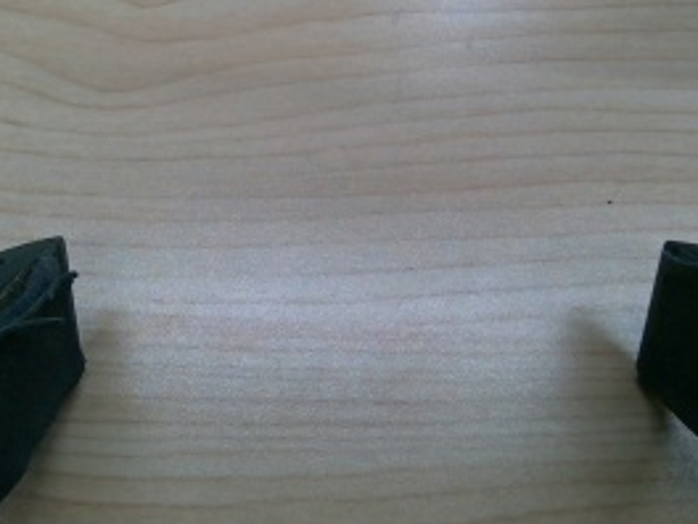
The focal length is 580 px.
The point at (x=482, y=366) from the point at (x=630, y=395), distance in centimeters? Number only.
=> 2.4
Tell me the distance from the viewpoint to the point at (x=630, y=395). Use centimeters. Number only.
=> 9.9
The point at (x=310, y=279) from the point at (x=305, y=244), distance in centimeters? Number only.
=> 0.7
the camera and the point at (x=310, y=279) more than 4.4 centimeters apart?
=> yes
